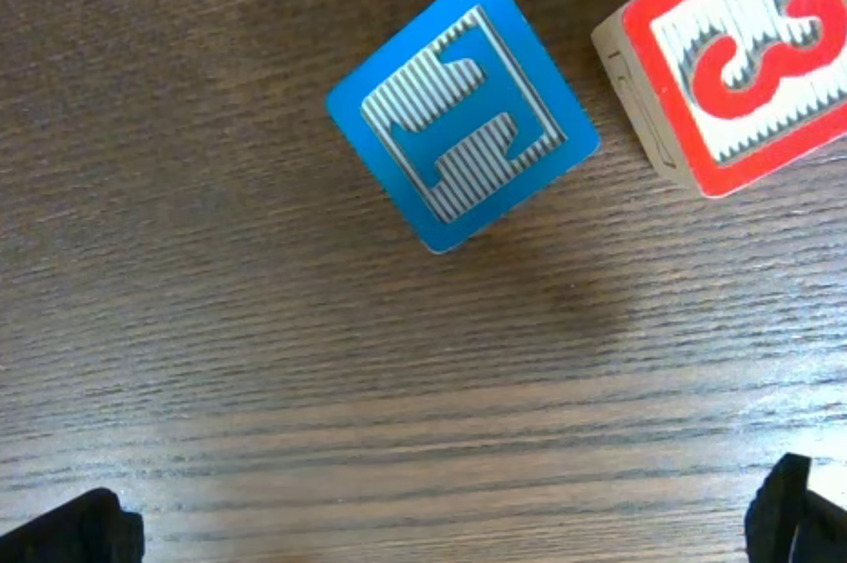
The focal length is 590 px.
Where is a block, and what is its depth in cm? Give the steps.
Pixel: (458, 113)
Edge pixels: (375, 177), (546, 53)
Size in pixels = sqrt((546 - 375)**2 + (177 - 53)**2) = 211 px
Real size ~ 3.0 cm
Distance = focal length * real size / size in pixels = 590 * 3.0 / 211 = 8.4 cm
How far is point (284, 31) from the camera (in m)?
0.114
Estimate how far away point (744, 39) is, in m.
0.079
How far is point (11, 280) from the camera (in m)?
0.142
